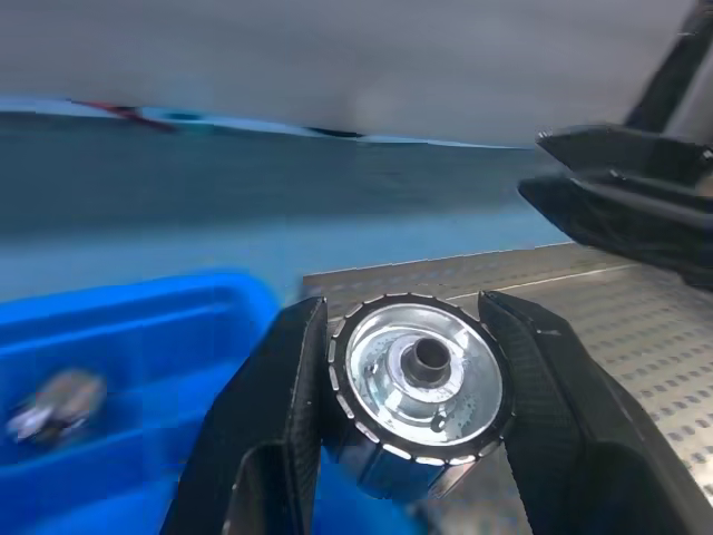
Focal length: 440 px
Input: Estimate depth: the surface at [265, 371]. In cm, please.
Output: 7
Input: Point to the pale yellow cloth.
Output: not in frame
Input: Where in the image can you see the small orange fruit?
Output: not in frame
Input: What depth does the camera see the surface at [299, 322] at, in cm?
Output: 8
